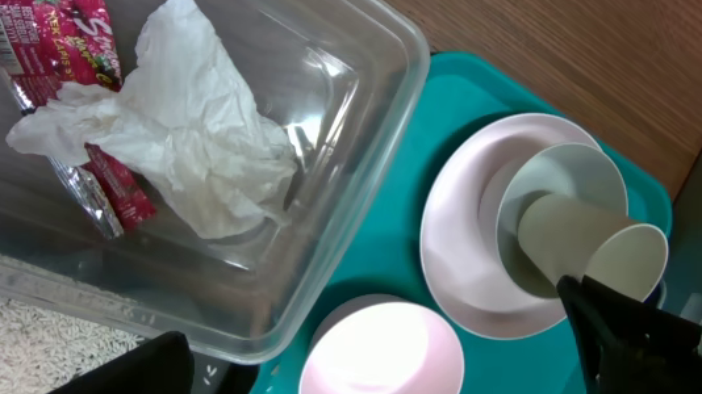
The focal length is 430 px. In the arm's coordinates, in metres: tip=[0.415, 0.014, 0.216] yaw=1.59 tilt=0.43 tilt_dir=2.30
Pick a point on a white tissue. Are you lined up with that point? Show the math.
White tissue: at (182, 126)
Spot straight below the gripper: (292, 197)
Error right in the picture ≈ -0.064 m
Error up in the picture ≈ 0.049 m
Picture right, in the arm's axes = (cos(yaw), sin(yaw)) = (cos(1.59), sin(1.59)) = (-0.019, 1.000)
Picture up, in the arm's axes = (-sin(yaw), cos(yaw)) = (-1.000, -0.019)
Move = error right × picture right + error up × picture up = -0.064 × (-0.019, 1.000) + 0.049 × (-1.000, -0.019) = (-0.048, -0.065) m
Target = tip + move = (0.415, 0.014) + (-0.048, -0.065) = (0.367, -0.051) m
Distance to move = √((-0.048)² + (-0.065)²) = 0.081 m
Lined up (within 0.02 m)? 0.081 ≥ 0.02, so no
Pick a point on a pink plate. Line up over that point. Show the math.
Pink plate: at (477, 294)
Spot straight below the gripper: (292, 197)
Error right in the picture ≈ 0.146 m
Error up in the picture ≈ -0.087 m
Picture right, in the arm's axes = (cos(yaw), sin(yaw)) = (cos(1.59), sin(1.59)) = (-0.019, 1.000)
Picture up, in the arm's axes = (-sin(yaw), cos(yaw)) = (-1.000, -0.019)
Move = error right × picture right + error up × picture up = 0.146 × (-0.019, 1.000) + (-0.087) × (-1.000, -0.019) = (0.084, 0.148) m
Target = tip + move = (0.415, 0.014) + (0.084, 0.148) = (0.499, 0.162) m
Distance to move = √(0.084² + 0.148²) = 0.170 m
Lined up to begin with (within 0.02 m)? 0.170 ≥ 0.02, so no
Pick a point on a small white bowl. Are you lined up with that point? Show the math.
Small white bowl: at (384, 368)
Spot straight below the gripper: (292, 197)
Error right in the picture ≈ 0.065 m
Error up in the picture ≈ -0.139 m
Picture right, in the arm's axes = (cos(yaw), sin(yaw)) = (cos(1.59), sin(1.59)) = (-0.019, 1.000)
Picture up, in the arm's axes = (-sin(yaw), cos(yaw)) = (-1.000, -0.019)
Move = error right × picture right + error up × picture up = 0.065 × (-0.019, 1.000) + (-0.139) × (-1.000, -0.019) = (0.138, 0.068) m
Target = tip + move = (0.415, 0.014) + (0.138, 0.068) = (0.553, 0.082) m
Distance to move = √(0.138² + 0.068²) = 0.154 m
Lined up (within 0.02 m)? 0.154 ≥ 0.02, so no
